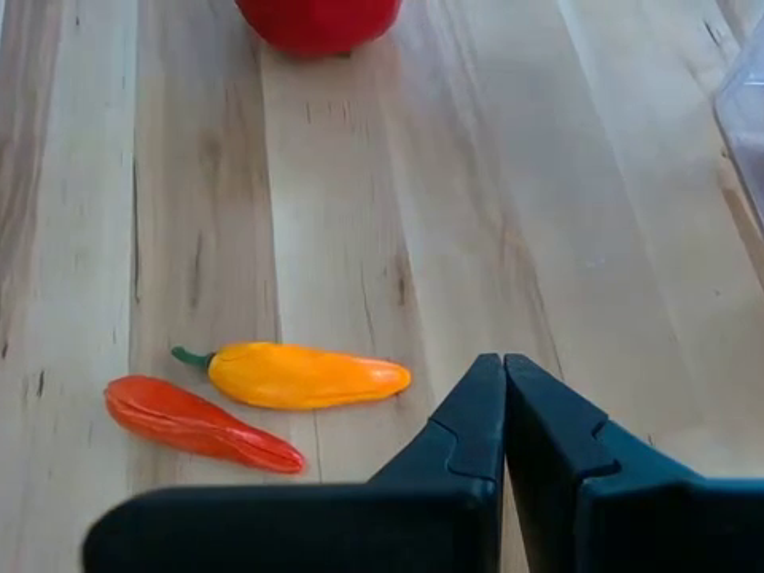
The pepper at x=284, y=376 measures 18 millimetres across.
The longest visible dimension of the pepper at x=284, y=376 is 58 millimetres.
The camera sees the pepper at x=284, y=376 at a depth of 148 millimetres.
